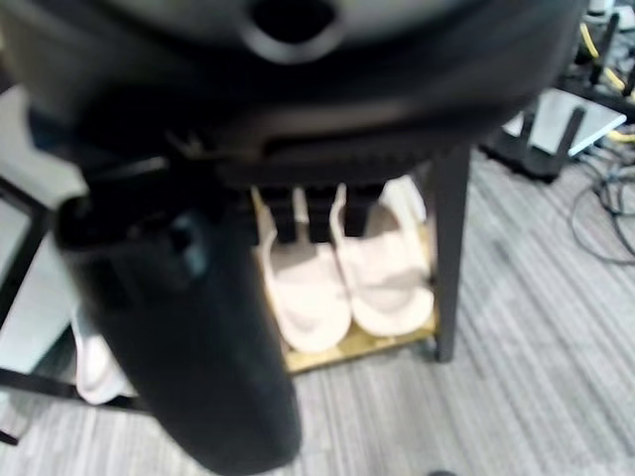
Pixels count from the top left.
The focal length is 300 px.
> Which of pixel 168,408 or pixel 533,322 is the shorter distance from the camera?
pixel 168,408
> Can you tell how far pixel 85,289 is from the camera?
5.6 cm
> In this picture, how far from the camera is pixel 191,297?
6.1 cm
